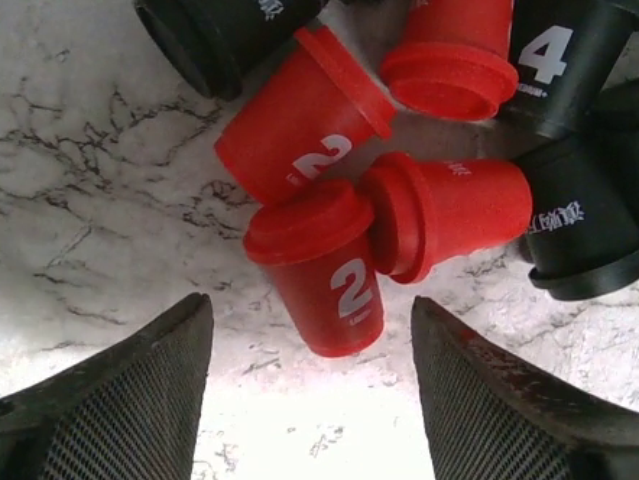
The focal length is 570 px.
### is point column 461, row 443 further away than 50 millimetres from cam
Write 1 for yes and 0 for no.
1

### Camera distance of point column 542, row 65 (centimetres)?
15.0 centimetres

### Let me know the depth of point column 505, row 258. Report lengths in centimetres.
18.5 centimetres

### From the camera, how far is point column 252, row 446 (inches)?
7.2 inches

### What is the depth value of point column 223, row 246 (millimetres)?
170 millimetres

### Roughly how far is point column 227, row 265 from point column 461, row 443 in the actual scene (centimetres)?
9.5 centimetres

